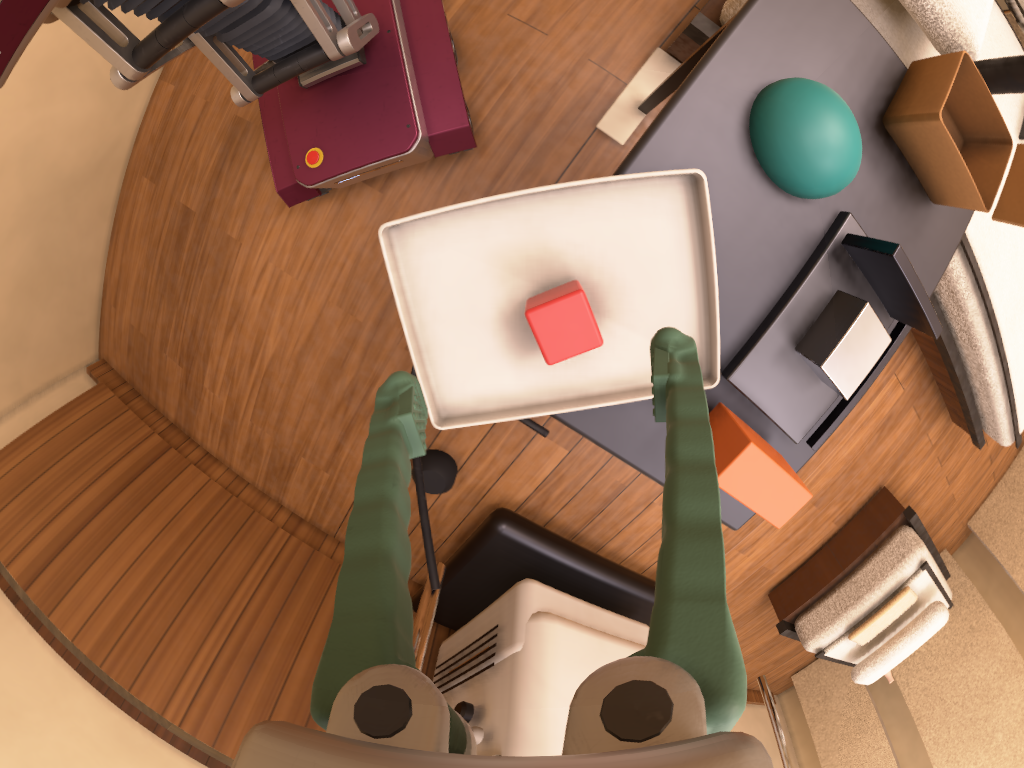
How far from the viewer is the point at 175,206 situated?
1.051 m

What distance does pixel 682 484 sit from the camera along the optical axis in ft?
0.265

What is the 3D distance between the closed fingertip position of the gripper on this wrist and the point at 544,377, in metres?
0.217

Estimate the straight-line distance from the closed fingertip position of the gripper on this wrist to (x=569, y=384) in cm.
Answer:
22.1

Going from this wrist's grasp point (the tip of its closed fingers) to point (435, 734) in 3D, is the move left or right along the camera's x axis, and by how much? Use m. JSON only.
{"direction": "left", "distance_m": 0.020}

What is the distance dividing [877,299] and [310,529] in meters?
1.907

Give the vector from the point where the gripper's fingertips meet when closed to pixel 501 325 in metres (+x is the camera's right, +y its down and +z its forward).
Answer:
(-0.019, -0.049, 0.197)

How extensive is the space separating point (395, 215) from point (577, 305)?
0.941 metres

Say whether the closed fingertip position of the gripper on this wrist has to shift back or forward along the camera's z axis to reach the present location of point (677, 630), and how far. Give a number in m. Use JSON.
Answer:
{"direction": "back", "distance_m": 0.122}

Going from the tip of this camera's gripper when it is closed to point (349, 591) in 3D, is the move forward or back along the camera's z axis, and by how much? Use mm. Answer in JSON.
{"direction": "back", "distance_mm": 103}

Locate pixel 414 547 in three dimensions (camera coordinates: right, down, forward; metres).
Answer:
(-0.401, 0.672, 1.580)

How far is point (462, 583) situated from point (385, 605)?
4.994ft

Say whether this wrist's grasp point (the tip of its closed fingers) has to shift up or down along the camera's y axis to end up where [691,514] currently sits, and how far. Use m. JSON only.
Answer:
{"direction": "down", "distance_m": 0.030}

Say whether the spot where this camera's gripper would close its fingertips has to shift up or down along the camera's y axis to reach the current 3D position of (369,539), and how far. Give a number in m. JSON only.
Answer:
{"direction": "down", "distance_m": 0.039}

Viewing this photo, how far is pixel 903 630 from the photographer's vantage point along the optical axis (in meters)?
1.007

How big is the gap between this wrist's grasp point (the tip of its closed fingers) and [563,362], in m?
0.212

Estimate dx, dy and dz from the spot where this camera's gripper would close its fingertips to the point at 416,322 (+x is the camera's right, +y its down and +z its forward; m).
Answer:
(-0.098, -0.053, 0.200)

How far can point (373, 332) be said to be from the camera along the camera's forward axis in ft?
3.977

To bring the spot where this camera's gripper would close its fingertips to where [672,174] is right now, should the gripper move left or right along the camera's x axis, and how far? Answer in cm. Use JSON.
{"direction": "right", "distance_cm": 12.0}

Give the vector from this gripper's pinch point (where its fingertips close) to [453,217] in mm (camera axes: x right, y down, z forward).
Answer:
(-60, -139, 160)
